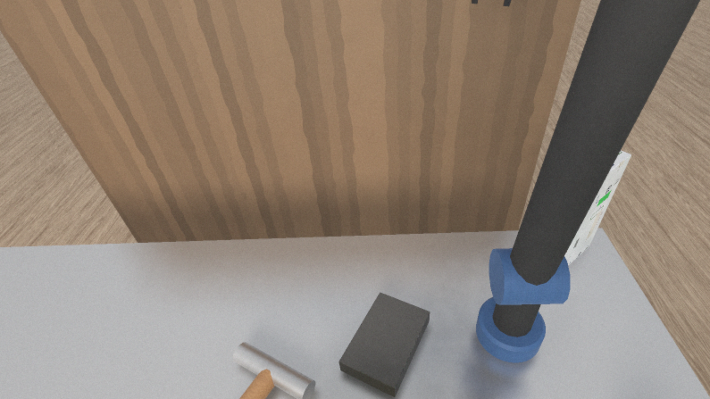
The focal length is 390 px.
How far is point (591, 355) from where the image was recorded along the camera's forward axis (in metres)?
0.47

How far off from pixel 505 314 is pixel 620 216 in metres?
1.39

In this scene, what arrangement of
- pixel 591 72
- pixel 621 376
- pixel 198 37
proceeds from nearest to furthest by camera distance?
1. pixel 591 72
2. pixel 621 376
3. pixel 198 37

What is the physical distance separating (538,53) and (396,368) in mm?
674

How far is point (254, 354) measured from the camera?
490 millimetres

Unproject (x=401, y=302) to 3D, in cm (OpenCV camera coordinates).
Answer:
(6.5, 14.3, 53.1)

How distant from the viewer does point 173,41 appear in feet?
2.61

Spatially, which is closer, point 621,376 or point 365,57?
point 621,376

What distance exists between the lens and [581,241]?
1.839ft

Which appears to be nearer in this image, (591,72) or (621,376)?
(591,72)

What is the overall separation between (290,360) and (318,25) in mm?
606

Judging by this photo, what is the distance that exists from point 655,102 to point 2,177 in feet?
11.88

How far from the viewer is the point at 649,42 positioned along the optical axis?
0.21 meters

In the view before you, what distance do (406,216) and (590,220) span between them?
57.5cm

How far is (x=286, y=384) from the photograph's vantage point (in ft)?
1.51

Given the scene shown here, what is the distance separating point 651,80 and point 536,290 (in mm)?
238

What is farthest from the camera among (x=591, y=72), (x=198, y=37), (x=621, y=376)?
(x=198, y=37)

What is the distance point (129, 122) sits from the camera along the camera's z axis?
0.92 meters

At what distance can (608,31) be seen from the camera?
22.1 cm

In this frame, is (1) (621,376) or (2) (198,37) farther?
(2) (198,37)

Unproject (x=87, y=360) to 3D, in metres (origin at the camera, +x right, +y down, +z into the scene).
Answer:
(-0.359, 0.217, 0.535)

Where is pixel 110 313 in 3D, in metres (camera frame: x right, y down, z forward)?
(-0.363, 0.171, 0.591)

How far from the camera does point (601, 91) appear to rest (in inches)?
9.48
